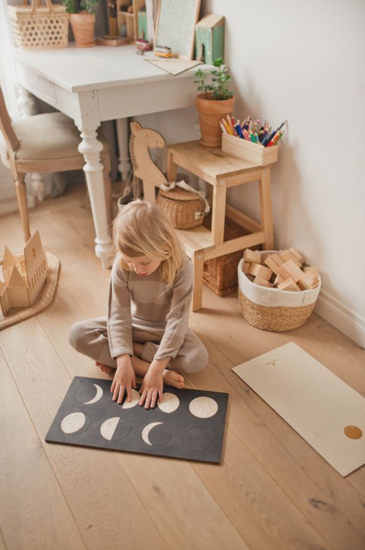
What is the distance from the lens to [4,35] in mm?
2139

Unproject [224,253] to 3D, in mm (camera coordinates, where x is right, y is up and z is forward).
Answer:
(146, 74, 1707)

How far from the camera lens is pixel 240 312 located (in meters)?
1.75

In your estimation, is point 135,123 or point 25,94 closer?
point 135,123

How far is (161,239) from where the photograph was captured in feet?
4.15

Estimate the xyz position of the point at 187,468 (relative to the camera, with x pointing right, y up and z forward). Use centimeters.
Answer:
(1, -48, 120)

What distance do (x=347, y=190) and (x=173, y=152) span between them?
2.07ft

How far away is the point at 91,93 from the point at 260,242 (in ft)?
2.52

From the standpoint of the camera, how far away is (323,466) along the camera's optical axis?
120 centimetres

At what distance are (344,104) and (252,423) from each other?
0.93 meters

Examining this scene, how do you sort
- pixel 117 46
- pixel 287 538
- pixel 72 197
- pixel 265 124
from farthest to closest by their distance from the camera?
pixel 72 197, pixel 117 46, pixel 265 124, pixel 287 538

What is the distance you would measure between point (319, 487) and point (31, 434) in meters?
0.74

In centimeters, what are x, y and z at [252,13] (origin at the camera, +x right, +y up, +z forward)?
(23, 85, 158)

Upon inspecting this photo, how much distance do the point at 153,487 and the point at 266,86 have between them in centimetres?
128

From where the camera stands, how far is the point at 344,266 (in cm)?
157

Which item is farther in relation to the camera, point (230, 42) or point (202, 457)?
point (230, 42)

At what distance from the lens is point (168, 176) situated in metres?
1.84

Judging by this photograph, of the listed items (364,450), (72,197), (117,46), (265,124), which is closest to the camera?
(364,450)

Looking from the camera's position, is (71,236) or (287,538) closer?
(287,538)

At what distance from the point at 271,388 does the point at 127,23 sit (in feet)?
5.49

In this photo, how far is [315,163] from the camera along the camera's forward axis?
154 centimetres

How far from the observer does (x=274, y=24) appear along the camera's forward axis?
4.97ft

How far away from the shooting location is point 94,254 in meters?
2.10
